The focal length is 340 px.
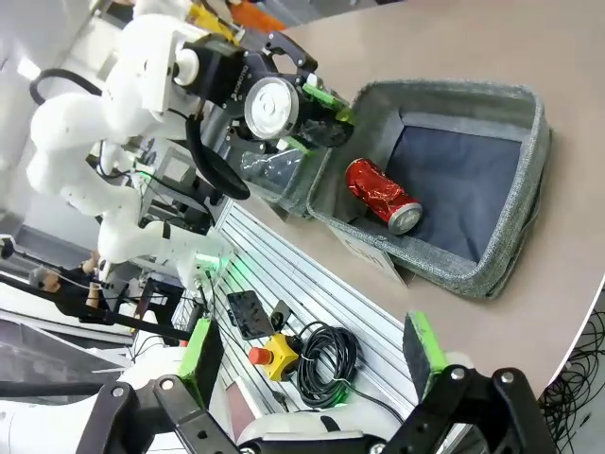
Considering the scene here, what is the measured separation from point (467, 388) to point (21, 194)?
5994mm

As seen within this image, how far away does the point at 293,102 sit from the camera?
296 mm

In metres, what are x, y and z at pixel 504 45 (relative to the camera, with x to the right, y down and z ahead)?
(0.310, -0.291, 0.411)

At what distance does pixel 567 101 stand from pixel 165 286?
95.79 inches

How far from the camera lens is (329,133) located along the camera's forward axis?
0.35 meters

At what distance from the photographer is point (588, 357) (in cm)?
83.3

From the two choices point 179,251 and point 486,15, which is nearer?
point 486,15

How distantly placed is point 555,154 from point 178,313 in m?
1.24

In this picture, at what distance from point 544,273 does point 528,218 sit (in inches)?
2.47

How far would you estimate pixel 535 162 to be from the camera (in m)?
0.29

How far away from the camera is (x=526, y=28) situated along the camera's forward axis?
15.16 inches

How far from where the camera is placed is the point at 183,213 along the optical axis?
7.886 ft

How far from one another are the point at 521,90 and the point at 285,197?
1.244 ft

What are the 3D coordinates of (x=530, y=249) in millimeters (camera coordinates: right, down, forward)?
(250, 16, 322)

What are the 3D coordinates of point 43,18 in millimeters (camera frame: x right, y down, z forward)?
(-2849, -2358, 2410)

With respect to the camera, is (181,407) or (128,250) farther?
(128,250)

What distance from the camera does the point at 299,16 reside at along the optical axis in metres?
2.04

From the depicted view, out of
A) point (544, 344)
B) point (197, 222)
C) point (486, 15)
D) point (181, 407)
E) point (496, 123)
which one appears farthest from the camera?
point (197, 222)

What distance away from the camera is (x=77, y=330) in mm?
3015

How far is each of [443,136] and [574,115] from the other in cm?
19.0

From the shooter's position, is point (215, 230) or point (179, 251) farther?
point (215, 230)

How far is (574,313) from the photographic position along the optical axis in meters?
0.26

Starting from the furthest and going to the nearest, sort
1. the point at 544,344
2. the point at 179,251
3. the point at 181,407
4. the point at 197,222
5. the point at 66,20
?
the point at 66,20, the point at 197,222, the point at 179,251, the point at 544,344, the point at 181,407
